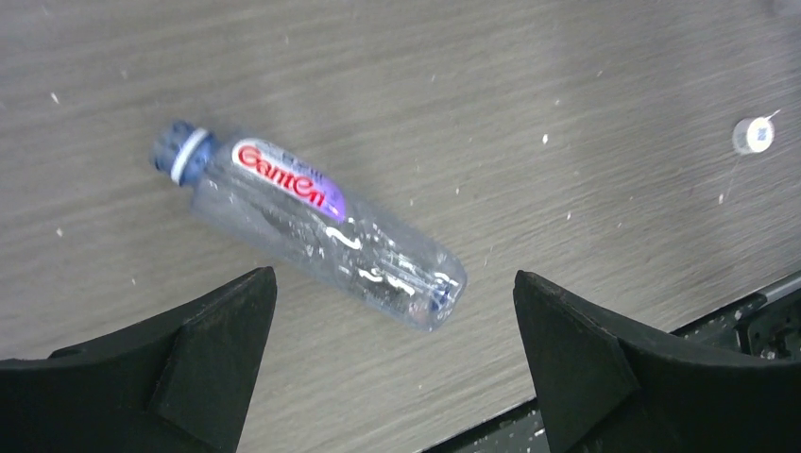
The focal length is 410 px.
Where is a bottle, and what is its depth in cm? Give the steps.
Location: (263, 195)
Endpoints: (156, 140), (459, 295)
Size in the image = sqrt((459 - 156)^2 + (295 - 140)^2) = 340 px
Real size: about 17.9 cm
Depth = focal length * real size / size in the image = 410 * 17.9 / 340 = 21.6 cm
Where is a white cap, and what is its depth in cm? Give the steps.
Location: (760, 132)
Endpoints: (760, 117), (760, 152)
Size in the image = 152 - 117 = 35 px
Real size: about 3.0 cm
Depth = focal length * real size / size in the image = 410 * 3.0 / 35 = 35.1 cm
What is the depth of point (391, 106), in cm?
26.9
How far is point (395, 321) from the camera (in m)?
0.28
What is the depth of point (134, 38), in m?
0.23
